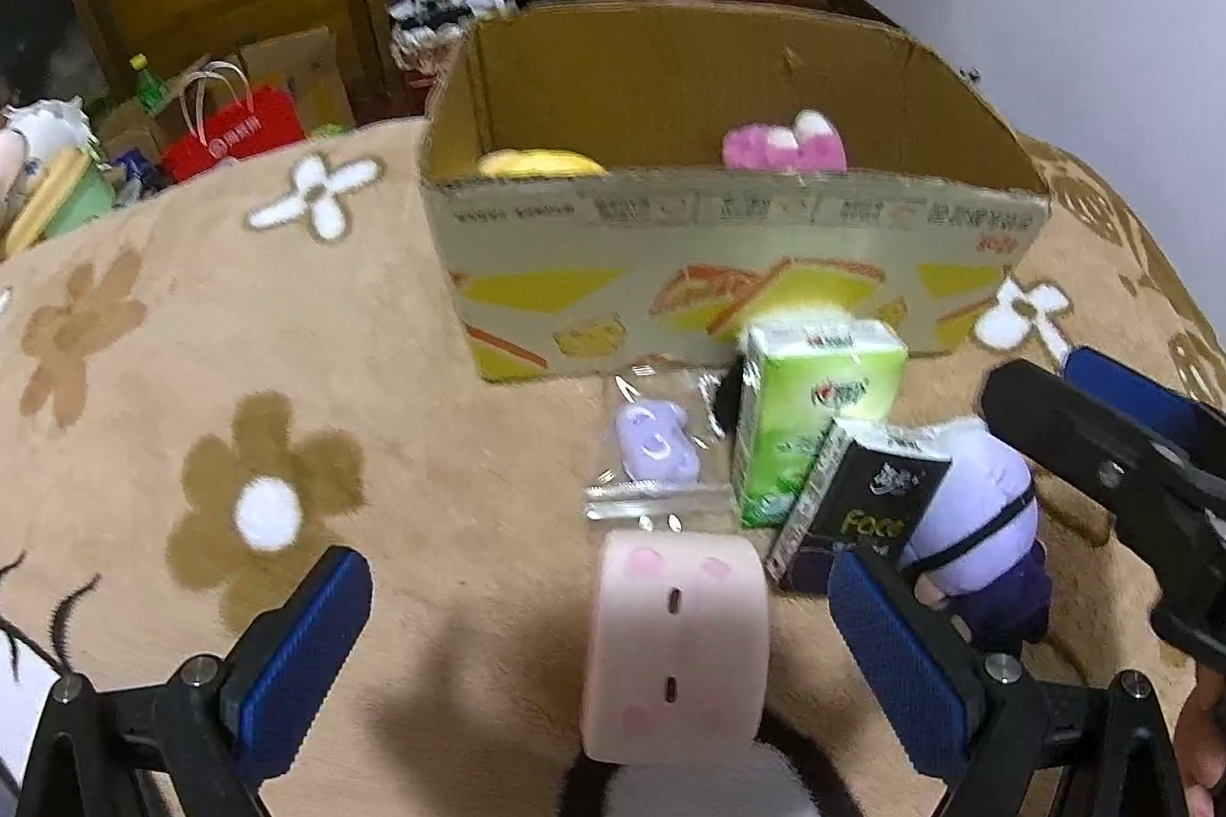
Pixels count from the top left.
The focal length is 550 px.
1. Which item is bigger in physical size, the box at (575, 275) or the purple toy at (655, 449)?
the box
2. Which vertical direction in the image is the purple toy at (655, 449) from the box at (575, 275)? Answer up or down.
down
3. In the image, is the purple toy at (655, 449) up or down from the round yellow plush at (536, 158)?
down
